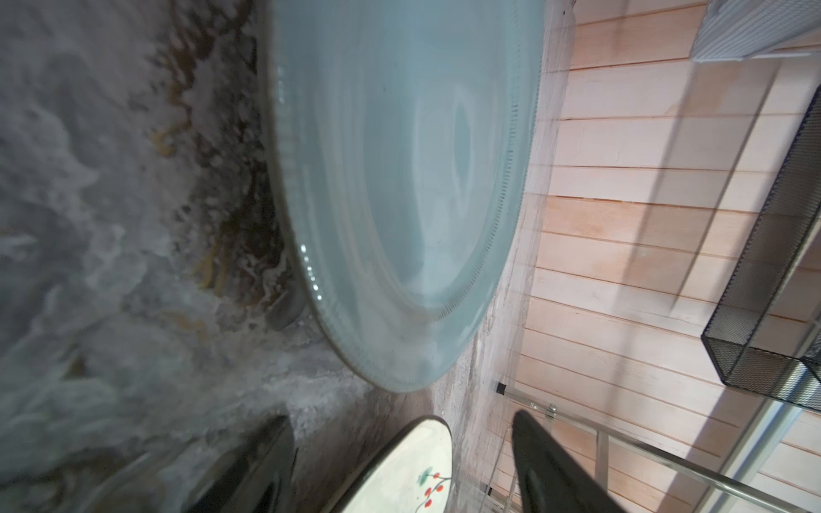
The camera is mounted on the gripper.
Give me the in-plane correction for aiming the gripper at the grey-blue plate at [400, 88]. (in millimetres) Use a full sentence.
To aim the arm at the grey-blue plate at [400, 88], jog it 1mm left and 93mm up.
how far in front of the tool tip is the grey-blue plate at [400, 88], along the approach
(in millimetres) Use a full sentence.
Looking down the gripper's axis, the fingertips are behind the grey-blue plate at [400, 88] by 40mm.
